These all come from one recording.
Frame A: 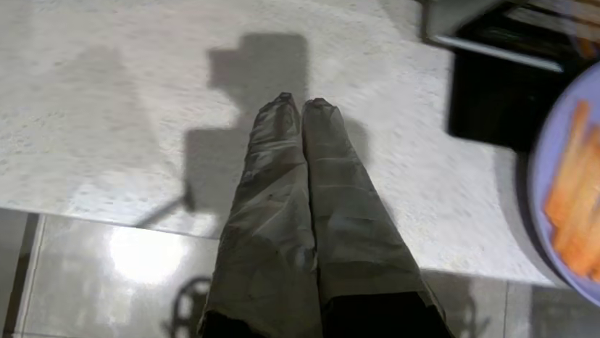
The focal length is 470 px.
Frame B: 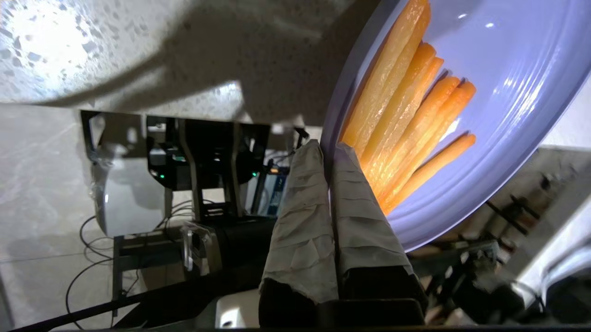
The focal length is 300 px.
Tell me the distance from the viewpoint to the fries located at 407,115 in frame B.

6.6in

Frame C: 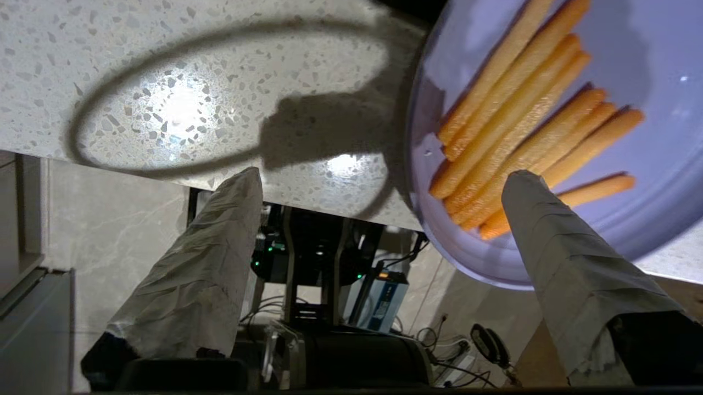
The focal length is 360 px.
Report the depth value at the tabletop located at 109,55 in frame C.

5.7in

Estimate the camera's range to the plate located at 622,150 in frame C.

8.1in

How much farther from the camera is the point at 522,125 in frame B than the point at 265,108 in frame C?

2.2in

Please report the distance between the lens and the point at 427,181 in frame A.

14.7in

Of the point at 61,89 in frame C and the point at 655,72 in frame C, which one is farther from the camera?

the point at 655,72 in frame C

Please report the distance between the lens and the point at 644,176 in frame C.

8.4in

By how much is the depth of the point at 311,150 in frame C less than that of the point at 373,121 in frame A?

7.3in

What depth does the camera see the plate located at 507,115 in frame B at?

8.7in

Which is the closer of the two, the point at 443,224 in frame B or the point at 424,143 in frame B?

the point at 424,143 in frame B

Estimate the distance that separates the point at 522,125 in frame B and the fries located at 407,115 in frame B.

4.8in

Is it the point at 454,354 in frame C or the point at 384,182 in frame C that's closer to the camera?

the point at 384,182 in frame C

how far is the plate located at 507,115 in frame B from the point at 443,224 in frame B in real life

3.7in

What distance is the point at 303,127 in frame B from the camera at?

7.8in

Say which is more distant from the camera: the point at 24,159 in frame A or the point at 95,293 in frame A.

the point at 95,293 in frame A

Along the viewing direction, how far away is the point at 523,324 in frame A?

57.8in

